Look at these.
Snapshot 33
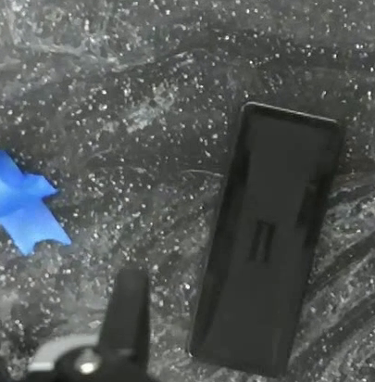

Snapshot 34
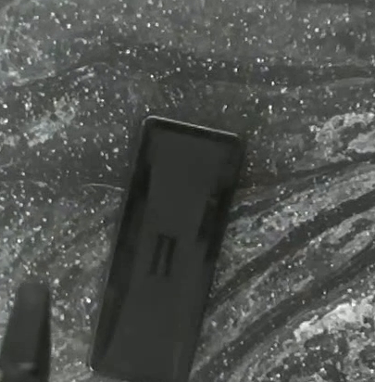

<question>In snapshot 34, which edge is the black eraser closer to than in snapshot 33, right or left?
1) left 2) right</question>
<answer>1</answer>
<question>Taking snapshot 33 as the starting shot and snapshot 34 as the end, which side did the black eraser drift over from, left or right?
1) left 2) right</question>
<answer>2</answer>
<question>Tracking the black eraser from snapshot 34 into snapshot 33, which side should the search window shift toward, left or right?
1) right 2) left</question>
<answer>1</answer>
